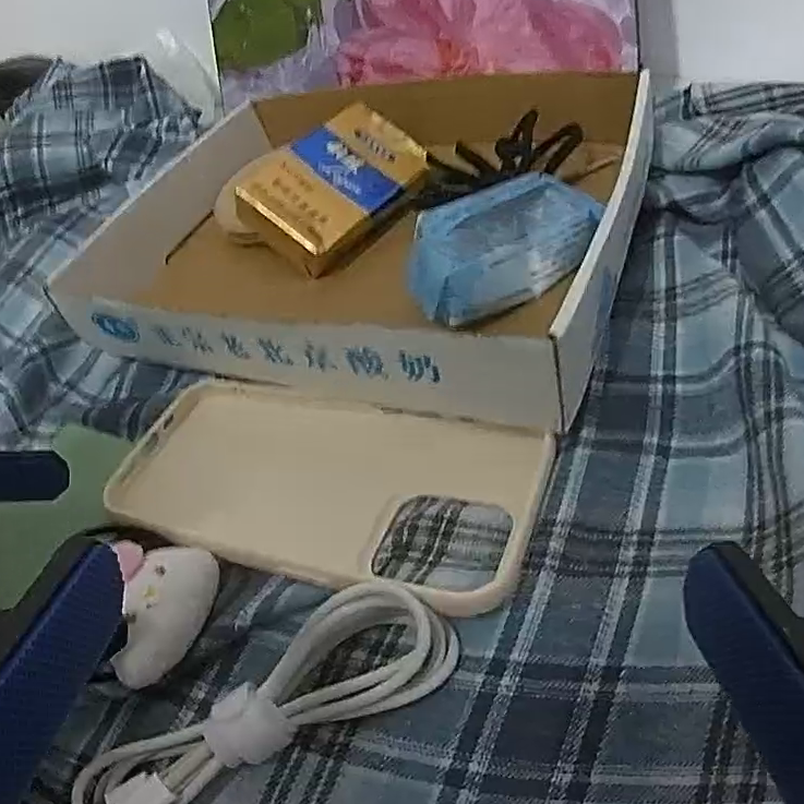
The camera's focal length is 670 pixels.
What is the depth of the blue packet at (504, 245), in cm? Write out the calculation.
Physical span ≈ 4.2 cm
Edge pixels: (483, 190), (526, 301)
Span in pixels = √((526 − 483)² + (301 − 190)²) = 119 px
Depth = focal length × physical span / span in pixels = 670 × 4.2 / 119 = 23.6 cm
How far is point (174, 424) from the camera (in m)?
0.25
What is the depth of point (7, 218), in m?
0.45
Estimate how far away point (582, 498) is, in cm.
18.7
